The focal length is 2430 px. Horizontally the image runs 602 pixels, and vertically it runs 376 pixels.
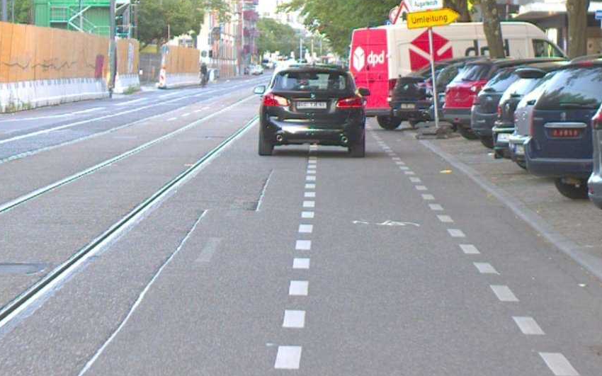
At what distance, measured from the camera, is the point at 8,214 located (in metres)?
22.7

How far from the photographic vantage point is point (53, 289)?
15.7 m

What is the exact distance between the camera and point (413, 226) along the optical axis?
21.8 meters

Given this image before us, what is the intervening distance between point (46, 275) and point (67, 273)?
353 millimetres

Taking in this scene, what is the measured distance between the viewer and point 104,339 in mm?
12802

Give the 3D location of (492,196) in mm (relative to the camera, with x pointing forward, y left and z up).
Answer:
(26852, -2108, -92)

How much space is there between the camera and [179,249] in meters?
18.7

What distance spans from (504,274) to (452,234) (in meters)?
3.95

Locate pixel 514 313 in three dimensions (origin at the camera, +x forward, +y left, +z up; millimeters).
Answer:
(14758, -1288, -753)

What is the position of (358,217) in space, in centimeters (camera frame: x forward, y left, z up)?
(2310, -54, -28)

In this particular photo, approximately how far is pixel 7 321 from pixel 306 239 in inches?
263

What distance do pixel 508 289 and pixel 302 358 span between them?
13.8 feet

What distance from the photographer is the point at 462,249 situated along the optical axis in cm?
1956

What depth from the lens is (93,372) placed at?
38.0 ft

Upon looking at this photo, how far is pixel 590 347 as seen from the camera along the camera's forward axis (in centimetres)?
1308

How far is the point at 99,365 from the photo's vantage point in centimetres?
1189
